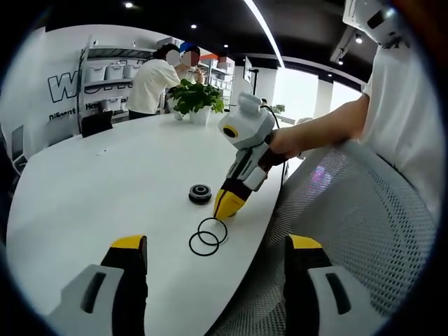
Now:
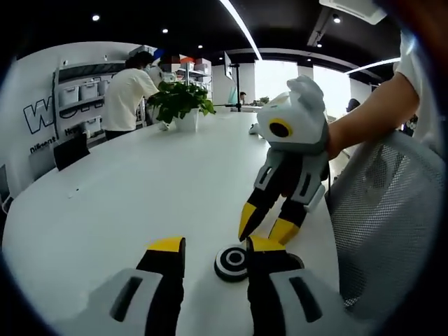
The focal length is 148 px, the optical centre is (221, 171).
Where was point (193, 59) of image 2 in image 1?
[218, 56]
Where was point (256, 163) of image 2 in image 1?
hidden
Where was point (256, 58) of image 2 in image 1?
[279, 65]
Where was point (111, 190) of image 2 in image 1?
[133, 154]
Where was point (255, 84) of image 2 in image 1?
[275, 90]
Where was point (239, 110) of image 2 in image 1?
hidden
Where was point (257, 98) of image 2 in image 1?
[274, 104]
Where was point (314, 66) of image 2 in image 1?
[334, 82]
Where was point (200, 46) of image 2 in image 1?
[226, 45]
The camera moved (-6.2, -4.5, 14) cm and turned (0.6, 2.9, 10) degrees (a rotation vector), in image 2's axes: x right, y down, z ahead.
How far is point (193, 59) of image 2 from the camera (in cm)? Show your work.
Same point in image 1: (218, 56)
Lens distortion: too large to triangulate
Depth ≈ 403.6 cm
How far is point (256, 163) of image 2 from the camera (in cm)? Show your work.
Same point in image 1: hidden, so can't triangulate
Depth ≈ 40.0 cm
